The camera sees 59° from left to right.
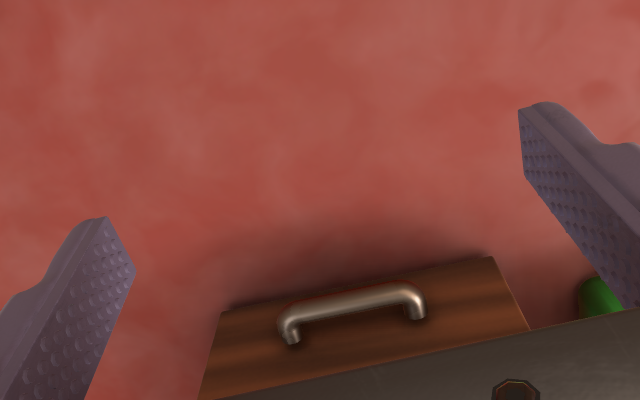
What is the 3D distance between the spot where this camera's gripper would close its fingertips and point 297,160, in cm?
14.8

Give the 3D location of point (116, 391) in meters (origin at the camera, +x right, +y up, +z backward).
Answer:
(-0.133, -0.125, -0.370)

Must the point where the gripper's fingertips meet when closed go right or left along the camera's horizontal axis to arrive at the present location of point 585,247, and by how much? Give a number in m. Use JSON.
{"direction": "right", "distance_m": 0.056}

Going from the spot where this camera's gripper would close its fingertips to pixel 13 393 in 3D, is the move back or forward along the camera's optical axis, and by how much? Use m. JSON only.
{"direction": "back", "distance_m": 0.051}

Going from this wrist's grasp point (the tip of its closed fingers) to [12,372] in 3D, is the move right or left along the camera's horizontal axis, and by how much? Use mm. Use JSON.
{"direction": "left", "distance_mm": 55}

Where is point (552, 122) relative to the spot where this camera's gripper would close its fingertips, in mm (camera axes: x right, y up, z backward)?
(55, 16, 23)

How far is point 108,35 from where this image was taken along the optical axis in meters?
0.272

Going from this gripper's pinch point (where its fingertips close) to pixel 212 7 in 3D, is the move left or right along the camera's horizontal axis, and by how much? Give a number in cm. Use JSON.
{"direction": "left", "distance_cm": 4.9}

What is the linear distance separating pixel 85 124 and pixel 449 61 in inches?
7.36

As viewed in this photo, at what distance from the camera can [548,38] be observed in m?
0.270

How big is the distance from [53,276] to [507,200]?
0.242 m

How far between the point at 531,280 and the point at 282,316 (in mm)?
151

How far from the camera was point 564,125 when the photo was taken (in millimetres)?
127

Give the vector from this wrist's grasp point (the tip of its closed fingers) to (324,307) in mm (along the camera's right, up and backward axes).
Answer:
(4, -54, -122)

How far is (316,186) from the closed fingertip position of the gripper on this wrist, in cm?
15.3

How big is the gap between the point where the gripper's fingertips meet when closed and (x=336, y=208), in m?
0.158

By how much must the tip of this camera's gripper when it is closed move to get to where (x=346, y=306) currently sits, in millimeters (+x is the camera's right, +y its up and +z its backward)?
(14, -53, -121)

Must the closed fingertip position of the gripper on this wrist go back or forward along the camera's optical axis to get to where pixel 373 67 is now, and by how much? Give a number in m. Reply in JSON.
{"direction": "forward", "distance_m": 0.124}

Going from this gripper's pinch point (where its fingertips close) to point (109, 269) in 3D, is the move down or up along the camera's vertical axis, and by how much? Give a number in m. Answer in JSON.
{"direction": "down", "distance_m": 0.019}

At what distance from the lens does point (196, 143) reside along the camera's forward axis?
295 mm
